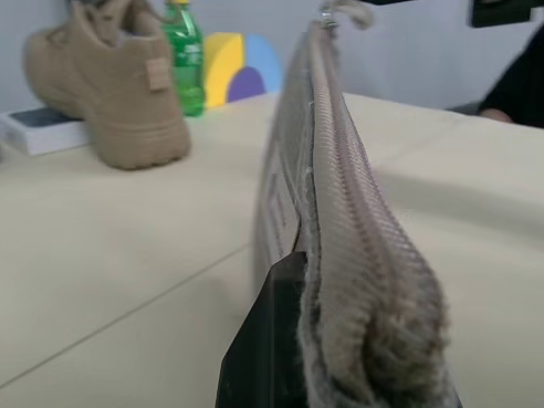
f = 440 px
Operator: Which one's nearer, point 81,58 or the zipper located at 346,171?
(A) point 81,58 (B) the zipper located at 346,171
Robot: B
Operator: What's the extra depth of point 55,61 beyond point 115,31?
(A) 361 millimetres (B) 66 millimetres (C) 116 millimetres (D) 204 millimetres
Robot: B
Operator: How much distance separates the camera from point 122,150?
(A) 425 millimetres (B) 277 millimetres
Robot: A
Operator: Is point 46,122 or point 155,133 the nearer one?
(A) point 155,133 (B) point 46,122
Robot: A
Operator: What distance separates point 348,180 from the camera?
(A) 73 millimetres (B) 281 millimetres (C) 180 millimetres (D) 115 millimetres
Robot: A
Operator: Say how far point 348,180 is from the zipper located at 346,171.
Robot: 3 millimetres.
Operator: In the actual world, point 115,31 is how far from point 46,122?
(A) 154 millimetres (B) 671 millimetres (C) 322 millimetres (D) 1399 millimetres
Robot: A
